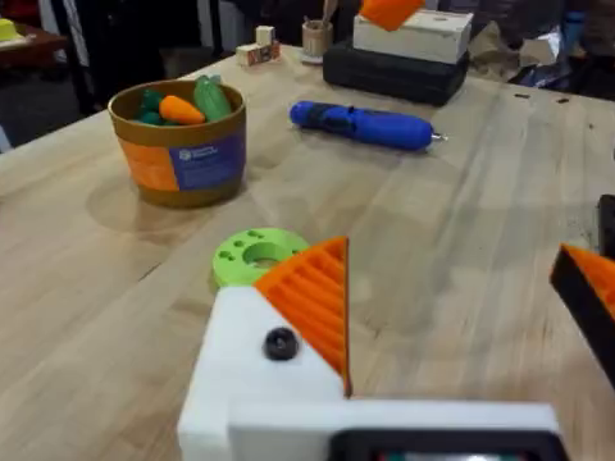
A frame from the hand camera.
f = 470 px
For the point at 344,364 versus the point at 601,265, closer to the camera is the point at 344,364.
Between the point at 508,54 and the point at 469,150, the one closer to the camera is the point at 469,150.
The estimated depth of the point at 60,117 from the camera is 288.4 cm.
